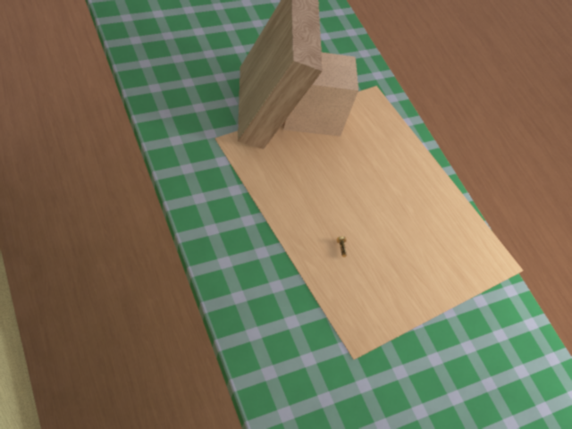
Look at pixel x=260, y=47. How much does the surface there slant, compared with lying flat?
74 deg.
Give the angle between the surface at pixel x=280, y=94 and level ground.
90 deg.
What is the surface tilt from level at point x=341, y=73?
0 deg.
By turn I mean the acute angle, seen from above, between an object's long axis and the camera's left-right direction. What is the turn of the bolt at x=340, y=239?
84 deg.
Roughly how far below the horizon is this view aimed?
55 deg.
